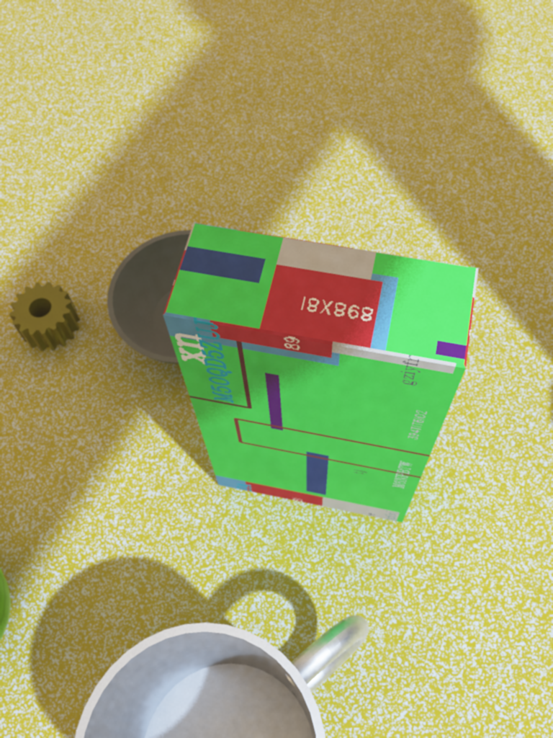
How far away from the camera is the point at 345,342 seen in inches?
9.66

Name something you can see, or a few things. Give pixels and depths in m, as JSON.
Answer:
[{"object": "box", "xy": [318, 364], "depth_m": 0.260}, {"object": "gear", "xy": [36, 313], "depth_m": 0.455}]

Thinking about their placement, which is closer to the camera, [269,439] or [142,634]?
[269,439]

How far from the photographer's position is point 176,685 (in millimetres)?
365

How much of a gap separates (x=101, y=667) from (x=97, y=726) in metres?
0.104

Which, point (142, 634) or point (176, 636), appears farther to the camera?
point (142, 634)

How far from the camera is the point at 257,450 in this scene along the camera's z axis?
0.351 metres

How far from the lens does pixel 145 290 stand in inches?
18.05

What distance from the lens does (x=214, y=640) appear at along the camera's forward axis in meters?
0.294

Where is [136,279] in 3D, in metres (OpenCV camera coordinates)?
(-0.083, -0.053, 0.454)

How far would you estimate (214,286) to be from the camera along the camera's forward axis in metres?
0.257

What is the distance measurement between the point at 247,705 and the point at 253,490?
0.105 m

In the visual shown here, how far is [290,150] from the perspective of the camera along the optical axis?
0.517 metres

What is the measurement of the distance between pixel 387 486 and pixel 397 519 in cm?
5.0

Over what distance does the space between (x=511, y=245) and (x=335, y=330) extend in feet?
0.885

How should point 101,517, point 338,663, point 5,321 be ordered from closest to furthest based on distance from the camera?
point 338,663
point 101,517
point 5,321

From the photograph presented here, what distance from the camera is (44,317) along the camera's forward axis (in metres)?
0.441

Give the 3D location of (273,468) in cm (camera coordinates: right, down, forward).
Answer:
(-0.1, 4.8, 36.8)
